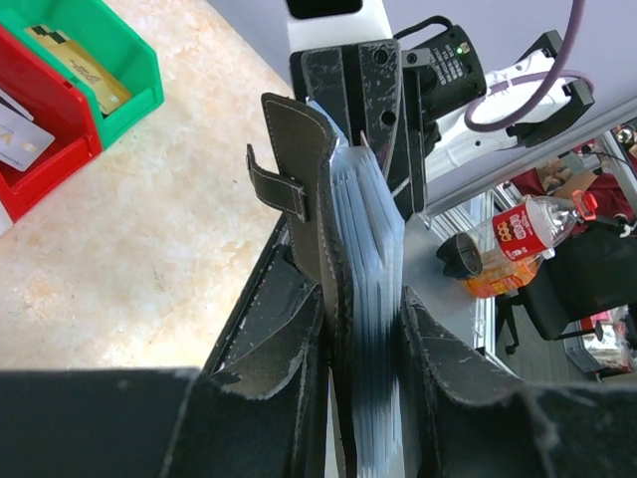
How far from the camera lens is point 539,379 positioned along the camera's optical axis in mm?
2949

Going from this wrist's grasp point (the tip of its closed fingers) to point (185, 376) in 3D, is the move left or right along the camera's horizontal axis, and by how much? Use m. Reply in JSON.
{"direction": "left", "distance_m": 0.027}

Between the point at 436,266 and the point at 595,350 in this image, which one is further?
the point at 595,350

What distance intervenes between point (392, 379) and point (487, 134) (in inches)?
18.53

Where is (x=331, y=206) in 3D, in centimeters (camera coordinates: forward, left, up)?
(11.2, -0.4, 0.8)

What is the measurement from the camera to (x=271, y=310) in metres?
0.589

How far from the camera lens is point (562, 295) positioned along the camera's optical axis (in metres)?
2.645

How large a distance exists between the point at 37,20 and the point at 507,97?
529 millimetres

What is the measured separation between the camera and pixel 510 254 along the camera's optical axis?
833mm

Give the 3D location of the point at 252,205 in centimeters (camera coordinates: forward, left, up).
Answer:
(64.1, 9.4, 4.9)

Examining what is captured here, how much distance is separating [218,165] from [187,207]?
92 mm

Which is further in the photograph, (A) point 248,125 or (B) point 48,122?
(A) point 248,125

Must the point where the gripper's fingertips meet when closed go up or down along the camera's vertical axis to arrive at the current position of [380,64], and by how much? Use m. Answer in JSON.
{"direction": "up", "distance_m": 0.111}

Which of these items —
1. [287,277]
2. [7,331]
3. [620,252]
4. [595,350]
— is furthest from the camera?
[595,350]

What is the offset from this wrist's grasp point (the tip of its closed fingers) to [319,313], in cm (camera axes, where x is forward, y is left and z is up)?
(-3.3, 1.6, 0.0)

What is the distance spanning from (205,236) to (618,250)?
111.46 inches

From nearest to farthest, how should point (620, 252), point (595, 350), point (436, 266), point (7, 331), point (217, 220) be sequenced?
1. point (7, 331)
2. point (217, 220)
3. point (436, 266)
4. point (620, 252)
5. point (595, 350)

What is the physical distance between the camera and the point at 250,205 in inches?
25.18

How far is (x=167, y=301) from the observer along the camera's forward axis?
0.500 meters

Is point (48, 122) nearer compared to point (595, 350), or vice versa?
point (48, 122)

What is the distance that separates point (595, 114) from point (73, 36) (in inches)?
32.92

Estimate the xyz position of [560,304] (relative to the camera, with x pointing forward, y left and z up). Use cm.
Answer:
(261.8, -156.6, -42.3)

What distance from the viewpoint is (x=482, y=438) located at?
1.86 inches

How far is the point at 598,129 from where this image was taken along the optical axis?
757mm

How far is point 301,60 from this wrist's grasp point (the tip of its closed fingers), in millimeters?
142

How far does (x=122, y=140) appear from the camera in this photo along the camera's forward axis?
542mm

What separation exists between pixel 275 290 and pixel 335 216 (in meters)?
0.504
